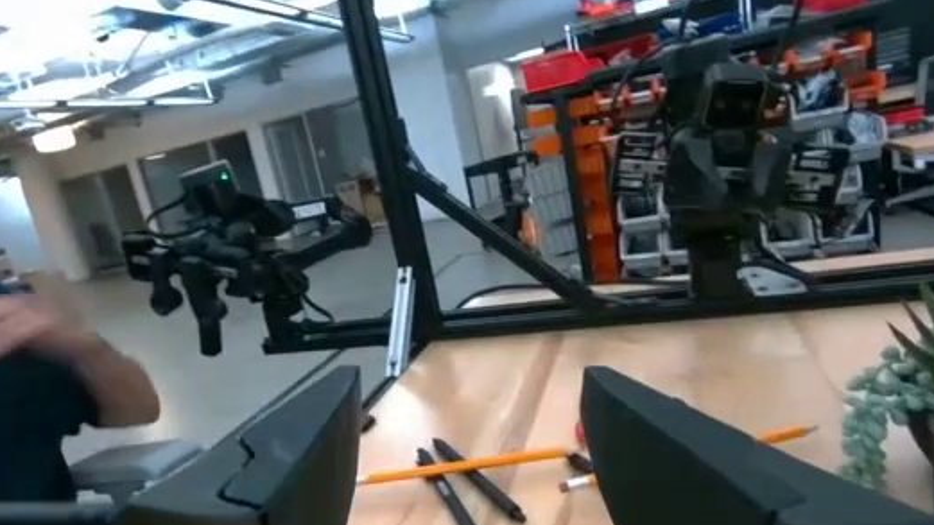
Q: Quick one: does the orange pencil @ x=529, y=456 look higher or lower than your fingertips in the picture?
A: Lower
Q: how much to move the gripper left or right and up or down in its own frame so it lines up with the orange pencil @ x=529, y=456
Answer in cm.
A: Right by 7.7 centimeters and down by 21.8 centimeters
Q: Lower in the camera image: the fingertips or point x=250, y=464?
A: Point x=250, y=464
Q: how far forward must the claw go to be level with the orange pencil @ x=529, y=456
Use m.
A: About 0.271 meters
